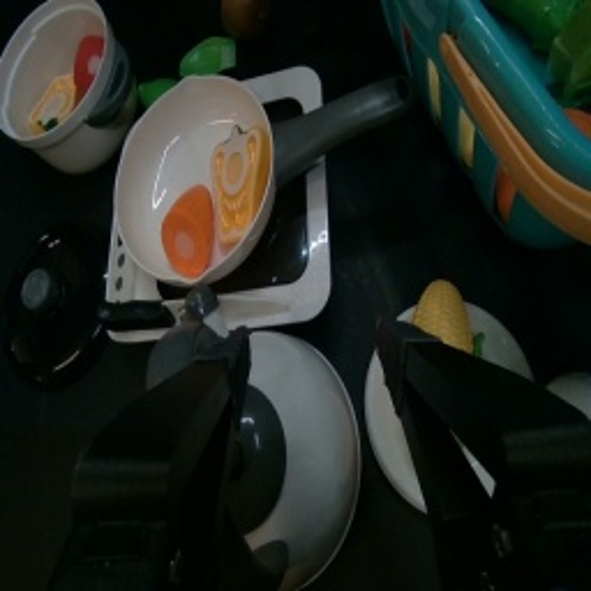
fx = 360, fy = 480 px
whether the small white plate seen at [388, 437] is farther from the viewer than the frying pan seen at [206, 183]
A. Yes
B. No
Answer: B.
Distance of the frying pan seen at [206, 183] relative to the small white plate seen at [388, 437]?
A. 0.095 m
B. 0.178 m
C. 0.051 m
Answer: B.
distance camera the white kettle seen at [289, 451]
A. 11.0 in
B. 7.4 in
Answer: B.
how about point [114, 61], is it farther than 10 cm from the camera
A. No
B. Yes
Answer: B.
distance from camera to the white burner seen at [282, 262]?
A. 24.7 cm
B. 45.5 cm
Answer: A.
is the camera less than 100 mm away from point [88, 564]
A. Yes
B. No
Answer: A.
